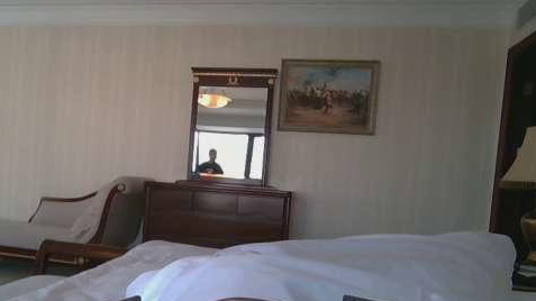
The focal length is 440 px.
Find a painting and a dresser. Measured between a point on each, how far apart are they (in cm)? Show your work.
Painting: pixel (325, 96), depth: about 365.6 cm
Dresser: pixel (198, 213), depth: about 342.1 cm
Difference across the image: about 142.0 cm
Depth difference = 365.6 - 342.1 = 23.5 cm
Distance = sqrt(difference across the image^2 + depth difference^2) = sqrt(142.0^2 + 23.5^2) = 143.9 cm
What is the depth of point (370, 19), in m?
3.57
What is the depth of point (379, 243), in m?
0.85
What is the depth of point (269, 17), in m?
3.73
